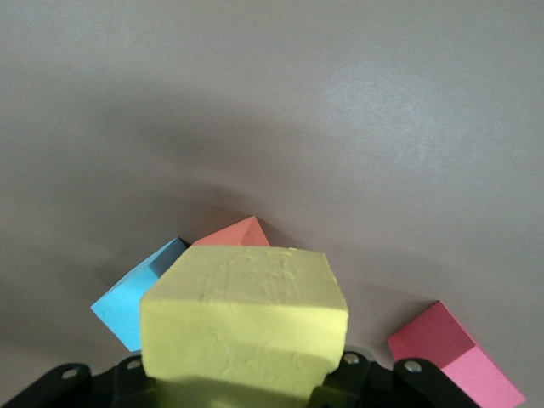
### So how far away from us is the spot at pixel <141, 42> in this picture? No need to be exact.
25 cm

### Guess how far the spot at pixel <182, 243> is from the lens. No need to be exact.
28 cm

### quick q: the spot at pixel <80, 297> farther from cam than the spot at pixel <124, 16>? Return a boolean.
true

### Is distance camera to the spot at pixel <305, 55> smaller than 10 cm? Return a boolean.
false

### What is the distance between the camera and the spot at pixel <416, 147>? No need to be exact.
25 cm

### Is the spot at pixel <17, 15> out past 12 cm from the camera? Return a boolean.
true

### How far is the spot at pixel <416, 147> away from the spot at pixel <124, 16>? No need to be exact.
24 cm

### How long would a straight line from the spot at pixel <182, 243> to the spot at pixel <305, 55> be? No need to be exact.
18 cm

